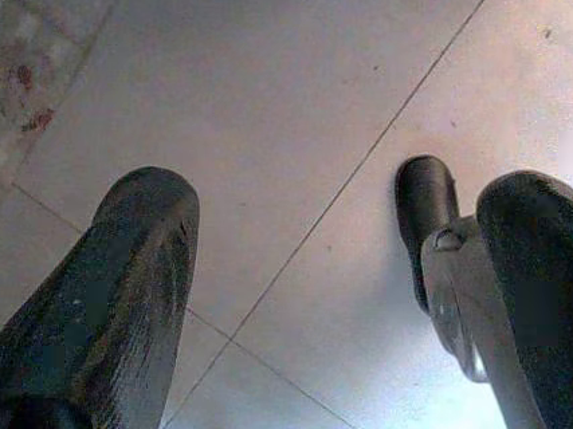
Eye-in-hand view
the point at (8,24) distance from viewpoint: 65.6cm
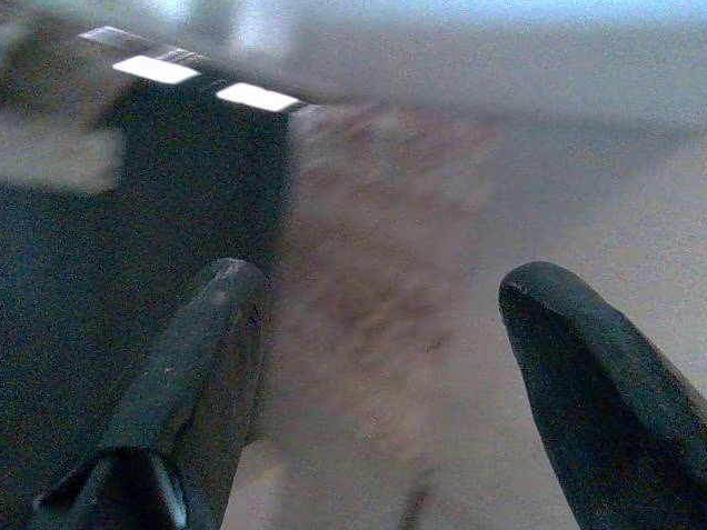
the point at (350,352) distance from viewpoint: 88.3cm
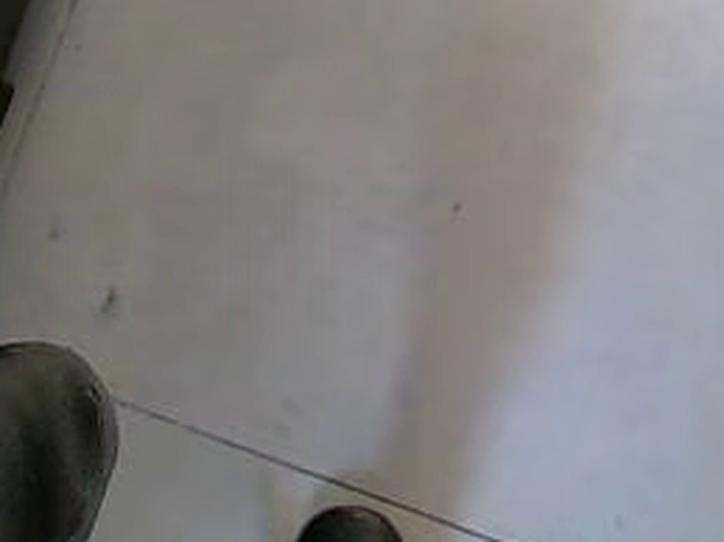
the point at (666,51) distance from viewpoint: 63.5cm
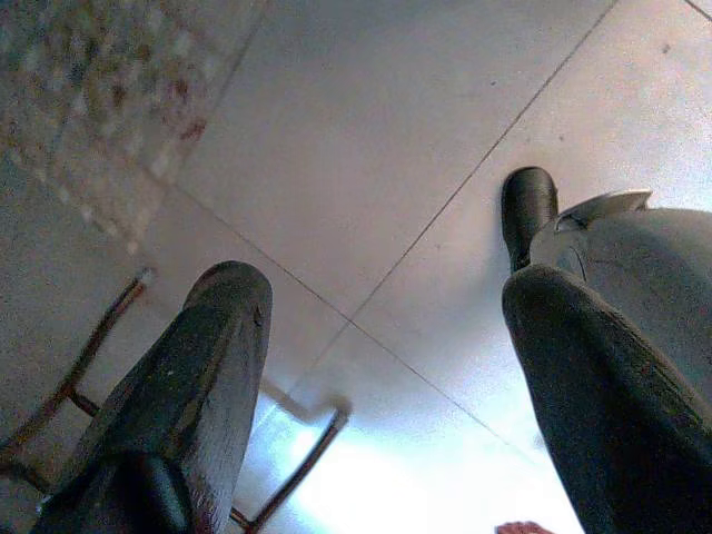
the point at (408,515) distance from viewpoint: 76.8cm
